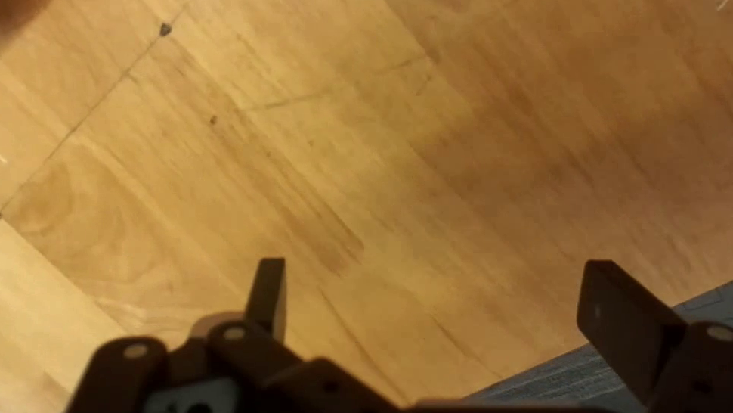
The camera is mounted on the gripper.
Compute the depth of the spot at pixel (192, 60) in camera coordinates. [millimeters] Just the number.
231
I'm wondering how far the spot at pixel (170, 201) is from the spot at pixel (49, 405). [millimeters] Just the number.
200
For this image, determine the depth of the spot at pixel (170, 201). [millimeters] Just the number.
266
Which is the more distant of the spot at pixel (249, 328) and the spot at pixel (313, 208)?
spot at pixel (313, 208)
